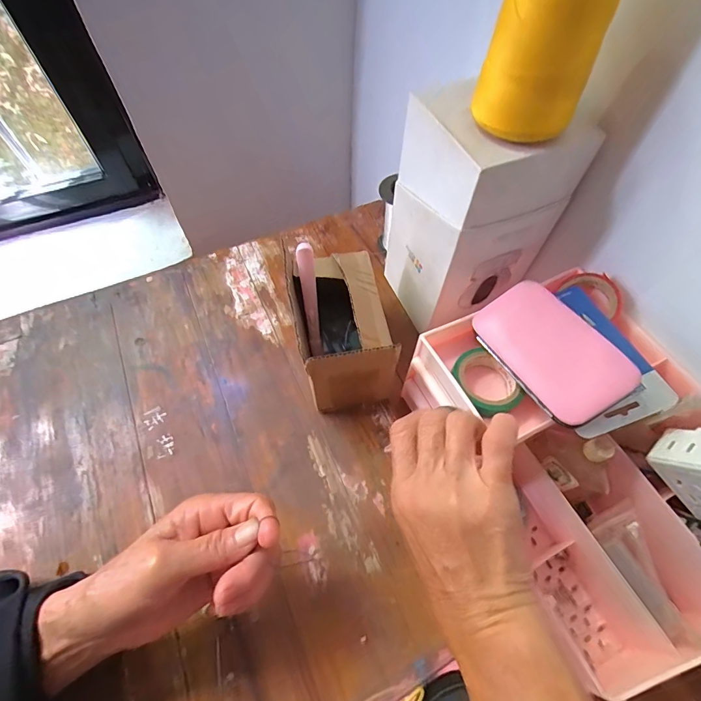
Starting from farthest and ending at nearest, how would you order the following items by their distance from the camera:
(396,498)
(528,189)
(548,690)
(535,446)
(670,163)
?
(670,163) > (535,446) > (528,189) > (396,498) > (548,690)

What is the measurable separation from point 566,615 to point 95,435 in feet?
1.470

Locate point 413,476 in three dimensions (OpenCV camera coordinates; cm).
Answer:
(3.9, 7.9, 24.2)

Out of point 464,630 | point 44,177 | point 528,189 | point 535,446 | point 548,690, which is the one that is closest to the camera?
point 548,690

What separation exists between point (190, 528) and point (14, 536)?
0.211m

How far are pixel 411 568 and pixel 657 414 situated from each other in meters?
0.219

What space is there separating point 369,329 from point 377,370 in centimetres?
3.6

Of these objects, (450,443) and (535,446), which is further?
(535,446)

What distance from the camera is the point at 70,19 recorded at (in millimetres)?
399

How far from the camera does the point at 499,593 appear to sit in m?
0.200

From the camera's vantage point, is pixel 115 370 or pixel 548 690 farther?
pixel 115 370

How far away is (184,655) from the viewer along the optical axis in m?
0.300

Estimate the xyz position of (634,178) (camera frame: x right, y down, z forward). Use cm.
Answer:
(37.4, -22.7, 51.1)

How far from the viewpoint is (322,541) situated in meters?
0.338

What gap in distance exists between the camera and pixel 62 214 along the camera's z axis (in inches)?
27.26

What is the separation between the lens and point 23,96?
1427 mm

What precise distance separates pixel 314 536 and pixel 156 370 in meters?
0.238

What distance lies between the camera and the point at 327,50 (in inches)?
27.60

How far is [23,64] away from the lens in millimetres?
1312

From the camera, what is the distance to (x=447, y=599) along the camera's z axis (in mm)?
214

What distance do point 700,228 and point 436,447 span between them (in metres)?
0.545

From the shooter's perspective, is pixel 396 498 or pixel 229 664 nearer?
pixel 396 498

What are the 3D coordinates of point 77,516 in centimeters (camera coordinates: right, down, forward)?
(-24.1, 14.7, 34.3)
